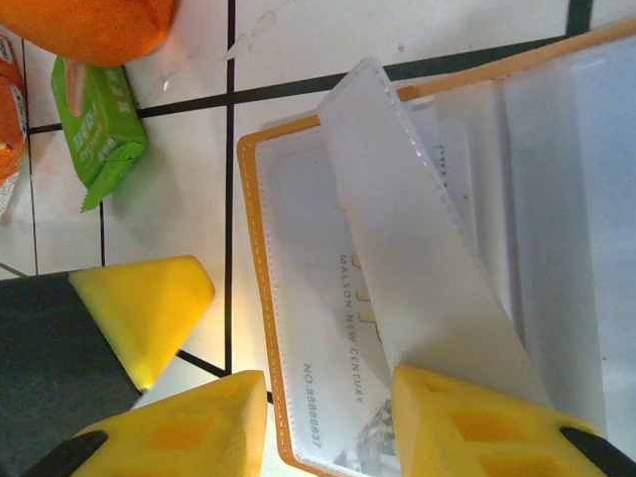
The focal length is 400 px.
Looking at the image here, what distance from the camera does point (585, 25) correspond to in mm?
74

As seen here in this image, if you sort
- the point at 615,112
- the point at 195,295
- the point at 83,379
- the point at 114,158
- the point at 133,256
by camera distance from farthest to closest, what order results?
1. the point at 133,256
2. the point at 114,158
3. the point at 195,295
4. the point at 83,379
5. the point at 615,112

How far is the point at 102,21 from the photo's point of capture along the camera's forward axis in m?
0.12

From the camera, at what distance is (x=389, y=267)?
0.09 metres

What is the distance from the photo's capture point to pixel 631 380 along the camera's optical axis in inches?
2.60

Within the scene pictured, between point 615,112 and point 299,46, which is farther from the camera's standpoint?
point 299,46

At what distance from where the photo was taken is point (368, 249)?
91 mm

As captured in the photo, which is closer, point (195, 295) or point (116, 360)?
point (116, 360)

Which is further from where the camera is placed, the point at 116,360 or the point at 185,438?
the point at 116,360

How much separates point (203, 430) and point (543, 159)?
78mm

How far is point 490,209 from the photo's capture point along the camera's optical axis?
0.08 meters

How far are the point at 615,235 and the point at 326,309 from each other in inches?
2.59

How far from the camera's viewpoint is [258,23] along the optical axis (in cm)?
12.4

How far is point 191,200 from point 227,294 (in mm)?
40

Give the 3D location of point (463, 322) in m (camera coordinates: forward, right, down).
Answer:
(0.077, 0.028, 0.016)

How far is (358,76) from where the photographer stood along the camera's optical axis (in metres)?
0.09

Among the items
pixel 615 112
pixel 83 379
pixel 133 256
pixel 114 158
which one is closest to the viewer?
pixel 615 112

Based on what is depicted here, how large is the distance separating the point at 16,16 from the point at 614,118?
154mm

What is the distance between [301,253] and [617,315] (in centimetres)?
7.1

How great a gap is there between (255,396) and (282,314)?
1.46 inches

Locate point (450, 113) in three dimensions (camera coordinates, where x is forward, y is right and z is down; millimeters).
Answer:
(82, 27, -26)

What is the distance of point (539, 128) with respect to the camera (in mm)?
72

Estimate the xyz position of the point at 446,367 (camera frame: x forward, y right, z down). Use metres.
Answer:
(0.081, 0.026, 0.027)
